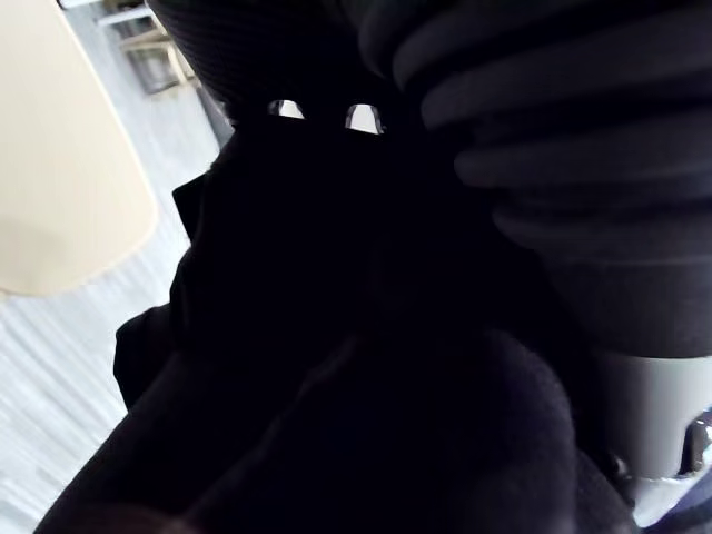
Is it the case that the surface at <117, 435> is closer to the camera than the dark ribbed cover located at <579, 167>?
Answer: No
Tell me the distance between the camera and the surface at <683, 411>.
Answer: Around 6.9 cm
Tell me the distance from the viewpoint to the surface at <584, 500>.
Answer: Around 6.1 cm
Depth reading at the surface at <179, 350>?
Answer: Around 10.9 cm
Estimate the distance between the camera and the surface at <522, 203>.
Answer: Around 6.5 cm
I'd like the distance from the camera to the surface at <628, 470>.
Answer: Around 7.8 cm
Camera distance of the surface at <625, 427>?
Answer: Around 7.4 cm
